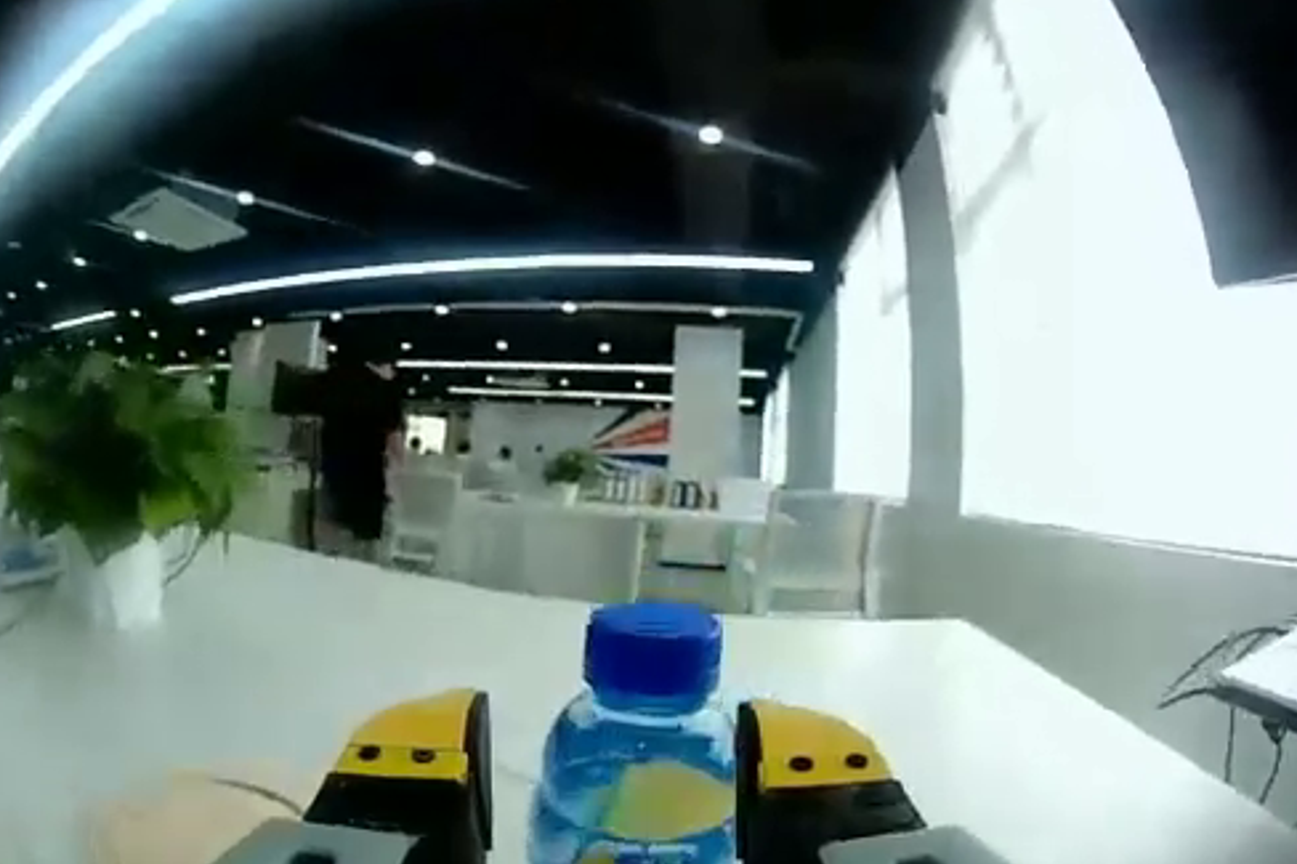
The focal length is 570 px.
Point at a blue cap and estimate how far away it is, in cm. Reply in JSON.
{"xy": [649, 649], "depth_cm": 13.9}
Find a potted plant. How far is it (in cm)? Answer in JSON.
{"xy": [176, 471], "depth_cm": 46.8}
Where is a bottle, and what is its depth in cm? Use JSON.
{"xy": [631, 836], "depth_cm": 12.2}
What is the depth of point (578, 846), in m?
0.125
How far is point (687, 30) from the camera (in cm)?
205.4
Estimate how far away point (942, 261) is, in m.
2.074
